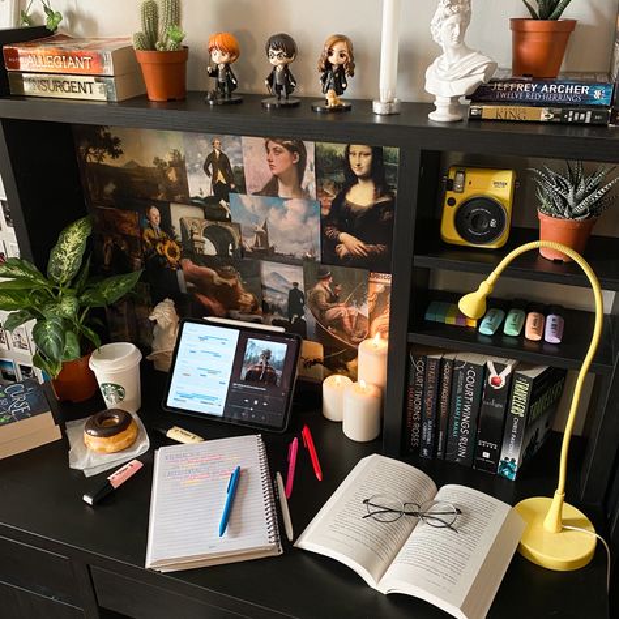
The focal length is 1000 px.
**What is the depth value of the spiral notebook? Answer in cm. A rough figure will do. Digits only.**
135

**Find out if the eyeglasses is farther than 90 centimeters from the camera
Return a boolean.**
true

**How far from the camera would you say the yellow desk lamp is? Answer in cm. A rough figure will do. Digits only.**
134

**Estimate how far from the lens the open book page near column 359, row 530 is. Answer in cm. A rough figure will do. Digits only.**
129

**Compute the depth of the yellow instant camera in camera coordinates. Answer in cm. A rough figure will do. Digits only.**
131

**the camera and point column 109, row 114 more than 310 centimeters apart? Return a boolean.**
false

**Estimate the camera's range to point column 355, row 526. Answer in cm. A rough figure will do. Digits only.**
129

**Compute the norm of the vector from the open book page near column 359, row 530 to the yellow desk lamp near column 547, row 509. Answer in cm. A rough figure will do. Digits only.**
26

